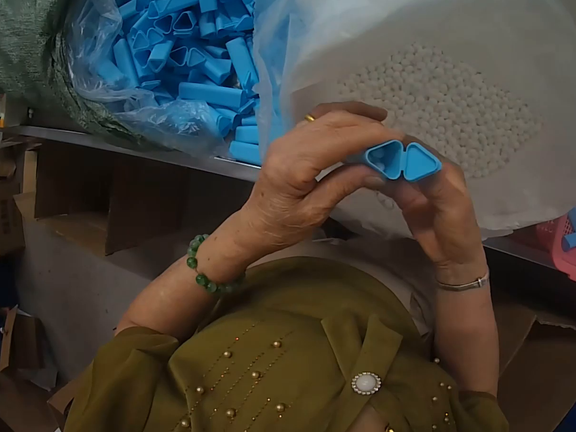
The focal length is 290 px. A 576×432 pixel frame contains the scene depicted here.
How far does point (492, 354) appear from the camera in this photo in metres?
0.23

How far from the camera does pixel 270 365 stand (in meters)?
0.19

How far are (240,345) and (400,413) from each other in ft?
0.42

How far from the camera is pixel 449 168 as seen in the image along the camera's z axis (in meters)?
0.20

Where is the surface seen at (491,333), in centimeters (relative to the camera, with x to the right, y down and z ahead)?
(20.4, 11.9, 22.6)

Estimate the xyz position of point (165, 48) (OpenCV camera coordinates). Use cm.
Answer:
(-15.0, -19.7, 28.3)

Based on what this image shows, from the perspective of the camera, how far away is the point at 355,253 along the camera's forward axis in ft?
1.31

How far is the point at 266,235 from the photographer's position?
0.678ft

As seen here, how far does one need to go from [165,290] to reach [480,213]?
0.35 m

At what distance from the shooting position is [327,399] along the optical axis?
0.17 m

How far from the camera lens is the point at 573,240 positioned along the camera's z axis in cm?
29.4

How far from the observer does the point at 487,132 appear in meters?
0.28

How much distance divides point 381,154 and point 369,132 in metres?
0.04

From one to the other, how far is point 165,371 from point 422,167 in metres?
0.23

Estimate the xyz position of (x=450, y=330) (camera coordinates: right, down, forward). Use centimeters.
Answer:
(16.0, 11.4, 24.4)

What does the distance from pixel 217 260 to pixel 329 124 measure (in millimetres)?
136

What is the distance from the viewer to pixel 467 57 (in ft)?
0.87
